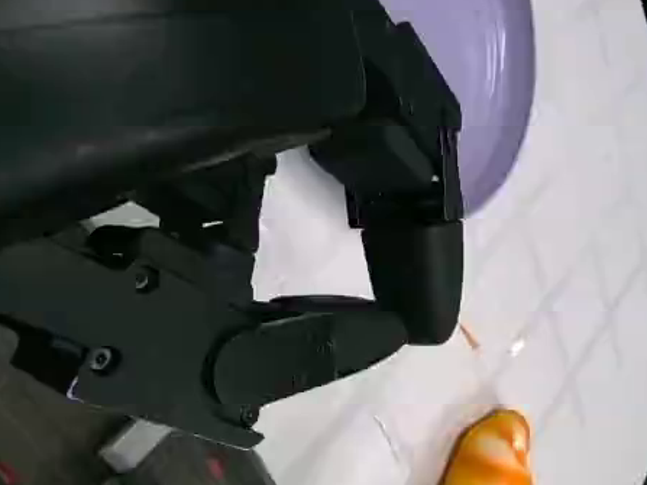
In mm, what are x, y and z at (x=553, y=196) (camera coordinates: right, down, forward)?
(184, -37, 443)

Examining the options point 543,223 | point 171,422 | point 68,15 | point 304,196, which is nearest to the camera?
point 68,15

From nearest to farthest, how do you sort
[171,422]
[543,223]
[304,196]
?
1. [171,422]
2. [304,196]
3. [543,223]

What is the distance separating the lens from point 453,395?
38.3cm

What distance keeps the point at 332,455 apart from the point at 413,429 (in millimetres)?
67

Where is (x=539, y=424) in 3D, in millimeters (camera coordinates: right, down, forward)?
(181, 154, 460)

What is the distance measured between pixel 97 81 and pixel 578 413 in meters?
0.543

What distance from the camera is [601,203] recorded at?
19.57 inches

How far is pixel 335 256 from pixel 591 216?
294mm

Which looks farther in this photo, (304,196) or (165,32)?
(304,196)

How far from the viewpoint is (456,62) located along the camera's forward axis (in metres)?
0.346

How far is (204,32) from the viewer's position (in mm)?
63

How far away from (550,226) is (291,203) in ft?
0.824

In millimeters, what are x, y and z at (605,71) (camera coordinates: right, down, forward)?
(246, -150, 483)

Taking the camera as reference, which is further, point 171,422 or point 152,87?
point 171,422

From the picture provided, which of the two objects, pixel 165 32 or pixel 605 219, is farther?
pixel 605 219

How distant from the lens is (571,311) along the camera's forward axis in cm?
47.5

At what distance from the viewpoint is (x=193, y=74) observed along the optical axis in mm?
62

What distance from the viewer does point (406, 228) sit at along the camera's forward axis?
0.128 meters

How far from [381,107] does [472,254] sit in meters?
0.290

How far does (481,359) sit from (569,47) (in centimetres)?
25.8

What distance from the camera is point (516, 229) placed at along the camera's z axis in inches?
16.20

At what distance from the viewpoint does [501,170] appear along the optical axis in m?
0.346
